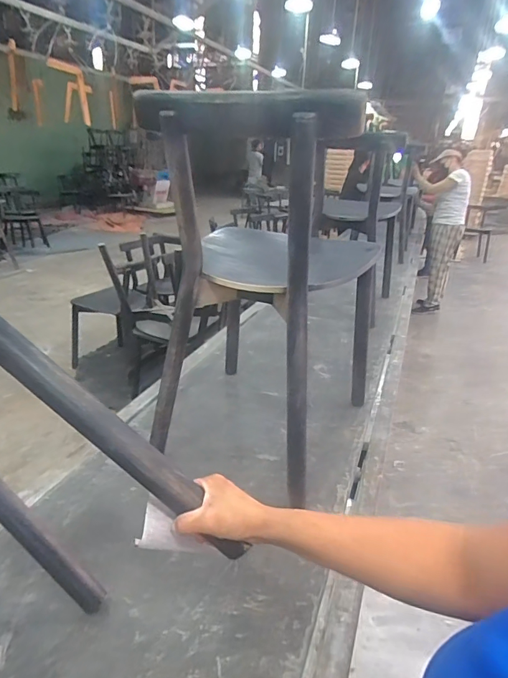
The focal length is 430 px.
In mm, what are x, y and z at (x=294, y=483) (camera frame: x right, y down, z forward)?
(80, 284, 843)

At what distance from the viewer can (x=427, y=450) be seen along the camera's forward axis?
230.1 cm

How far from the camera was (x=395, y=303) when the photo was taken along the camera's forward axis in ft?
7.19

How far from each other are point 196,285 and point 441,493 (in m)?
1.65

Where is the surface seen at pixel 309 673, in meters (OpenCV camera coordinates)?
(0.082, 0.493, 0.634)

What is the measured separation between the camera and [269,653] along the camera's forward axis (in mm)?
644

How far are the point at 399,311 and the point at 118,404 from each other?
1746mm

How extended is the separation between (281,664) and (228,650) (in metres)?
0.08

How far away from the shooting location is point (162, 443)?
0.96 metres

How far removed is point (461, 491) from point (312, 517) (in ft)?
6.22

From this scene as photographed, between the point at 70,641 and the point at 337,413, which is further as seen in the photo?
the point at 337,413

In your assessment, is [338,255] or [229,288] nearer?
[229,288]

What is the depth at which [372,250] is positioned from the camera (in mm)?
1020

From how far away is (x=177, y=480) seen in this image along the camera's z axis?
48.4 cm

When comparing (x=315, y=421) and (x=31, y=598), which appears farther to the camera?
(x=315, y=421)

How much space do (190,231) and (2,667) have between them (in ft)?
2.48

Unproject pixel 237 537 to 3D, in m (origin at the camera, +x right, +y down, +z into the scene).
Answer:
(-0.018, 0.213, 0.464)

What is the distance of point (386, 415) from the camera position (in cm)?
125.3

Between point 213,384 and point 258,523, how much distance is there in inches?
36.91

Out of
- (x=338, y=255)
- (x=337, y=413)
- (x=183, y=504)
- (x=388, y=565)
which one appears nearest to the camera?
(x=388, y=565)

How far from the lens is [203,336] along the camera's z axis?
232.5 centimetres

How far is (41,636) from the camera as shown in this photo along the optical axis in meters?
0.66

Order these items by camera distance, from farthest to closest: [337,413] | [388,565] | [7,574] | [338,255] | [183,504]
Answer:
[337,413] > [338,255] > [7,574] > [183,504] > [388,565]
